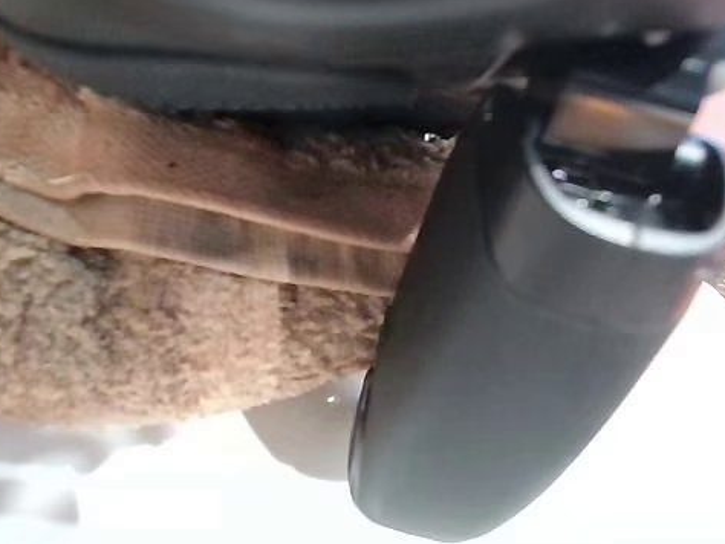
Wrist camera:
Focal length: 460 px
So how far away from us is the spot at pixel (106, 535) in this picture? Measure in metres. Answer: 0.084 m
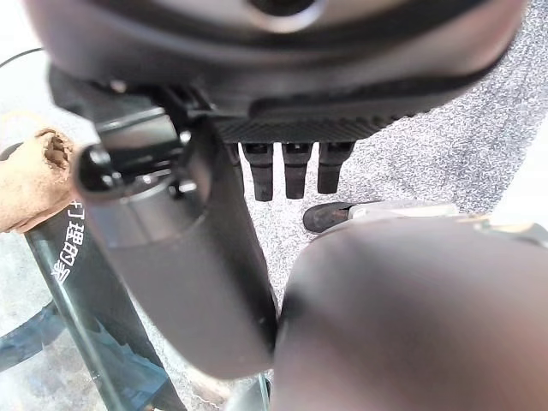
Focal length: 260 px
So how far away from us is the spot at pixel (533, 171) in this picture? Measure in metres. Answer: 0.527 m
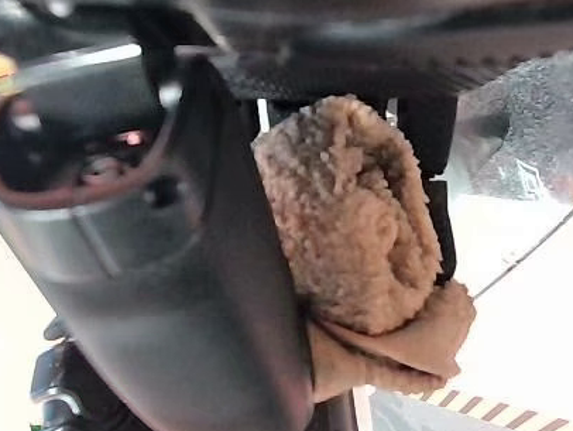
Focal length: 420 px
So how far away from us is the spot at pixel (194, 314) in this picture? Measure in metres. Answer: 0.070 m
